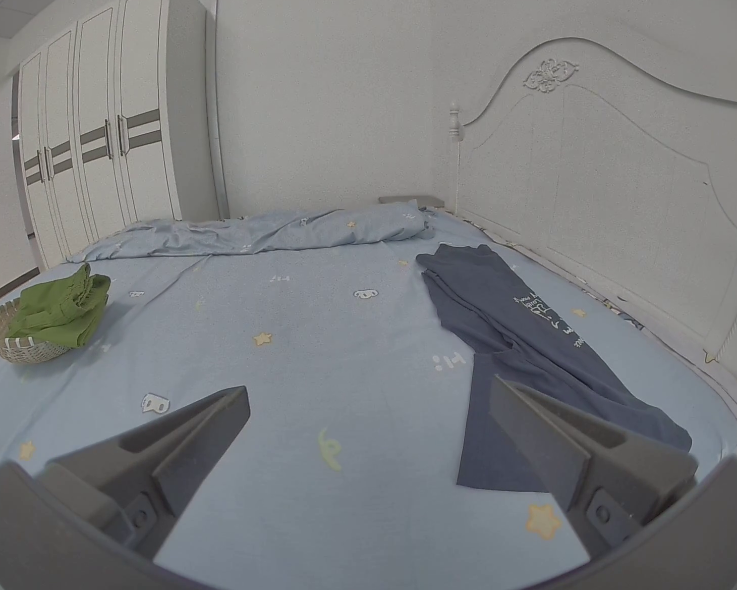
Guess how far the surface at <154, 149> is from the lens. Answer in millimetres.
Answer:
1042
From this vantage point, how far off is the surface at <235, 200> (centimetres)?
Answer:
170.9
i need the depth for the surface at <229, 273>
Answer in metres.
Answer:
0.672
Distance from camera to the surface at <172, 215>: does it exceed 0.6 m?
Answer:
Yes
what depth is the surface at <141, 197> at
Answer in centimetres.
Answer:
115.6
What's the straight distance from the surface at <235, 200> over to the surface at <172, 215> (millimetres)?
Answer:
553
